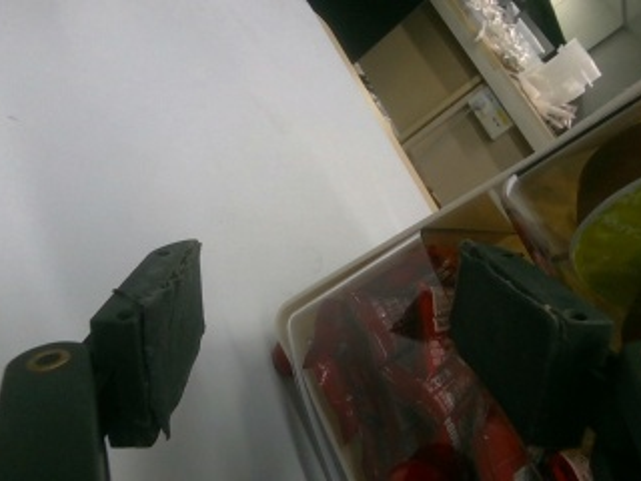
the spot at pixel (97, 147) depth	161 mm.
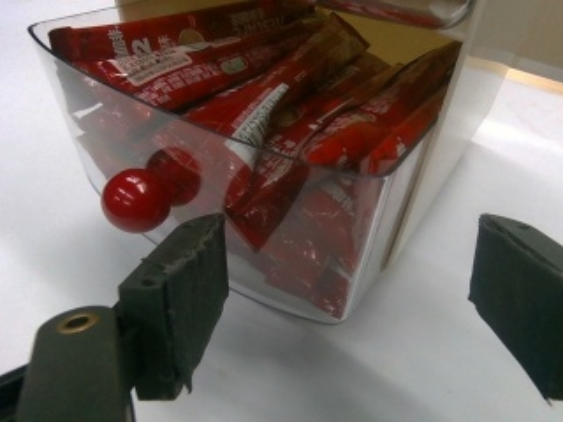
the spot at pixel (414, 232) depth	178 mm.
